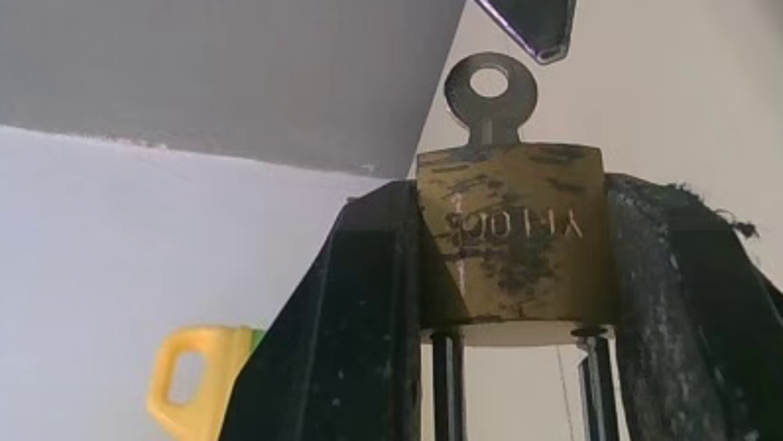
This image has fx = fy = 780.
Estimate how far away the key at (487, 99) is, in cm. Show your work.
Real size ≈ 1.3 cm
Edges: (450, 104), (538, 93)
Size in the image = √((538 − 450)² + (104 − 93)²) = 89 px
Depth = focal length × real size / size in the image = 780 × 1.3 / 89 = 11.4 cm
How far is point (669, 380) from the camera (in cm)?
7.1
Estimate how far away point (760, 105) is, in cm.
24.8
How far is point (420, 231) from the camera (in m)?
0.09
